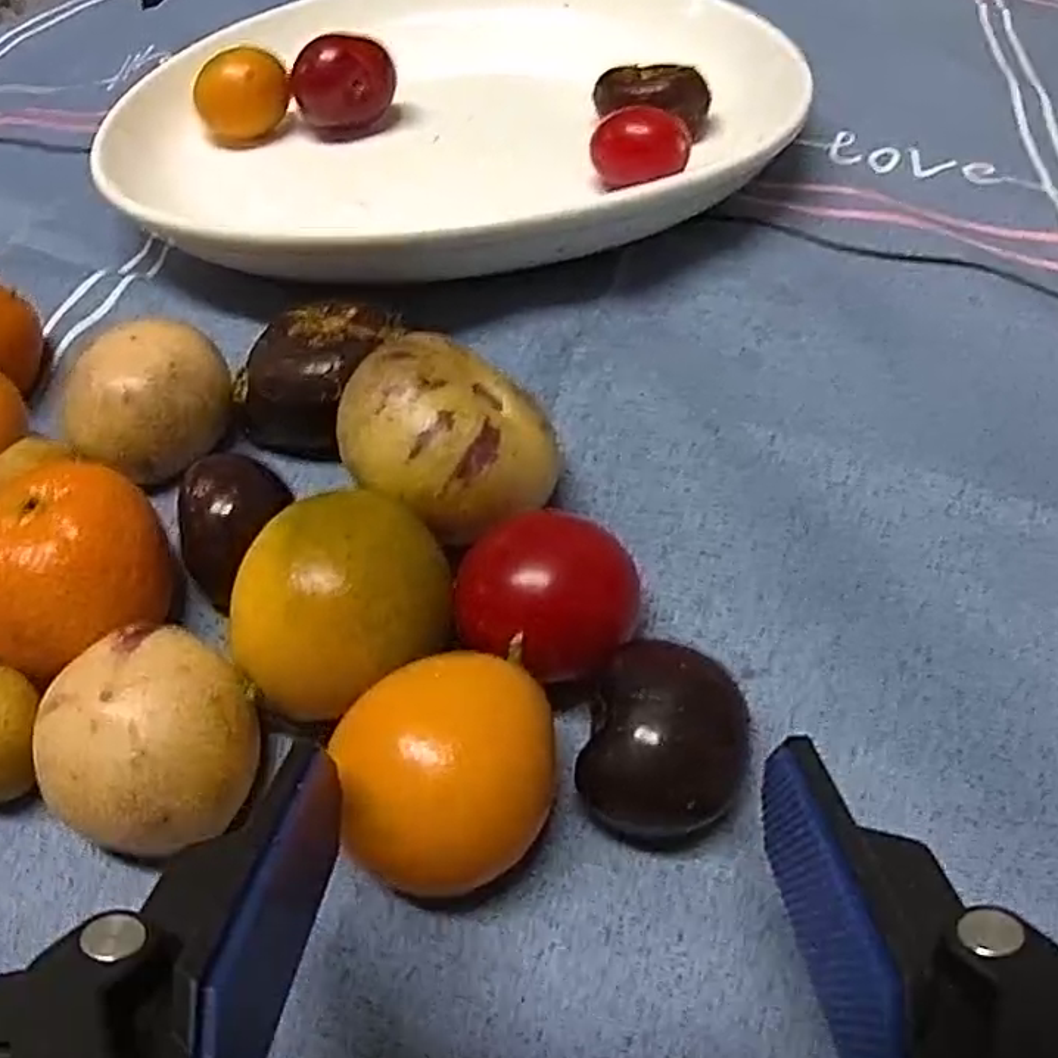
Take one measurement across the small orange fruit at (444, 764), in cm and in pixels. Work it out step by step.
True size ≈ 3.6 cm
Edges: (429, 658), (464, 894)
Size in the image = √((464 − 429)² + (894 − 658)²) = 239 px
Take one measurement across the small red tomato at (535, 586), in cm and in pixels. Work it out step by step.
True size ≈ 3.1 cm
Edges: (467, 554), (632, 633)
Size in the image = √((632 − 467)² + (633 − 554)²) = 183 px
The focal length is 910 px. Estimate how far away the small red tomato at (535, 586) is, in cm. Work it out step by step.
Distance = focal length × true size / size in the image = 910 × 3.1 / 183 = 15.4 cm
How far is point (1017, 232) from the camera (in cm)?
25.9
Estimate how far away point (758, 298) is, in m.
0.238
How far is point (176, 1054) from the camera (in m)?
0.063
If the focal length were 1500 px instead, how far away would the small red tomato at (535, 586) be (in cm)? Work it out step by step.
Distance = focal length × true size / size in the image = 1500 × 3.1 / 183 = 25.4 cm
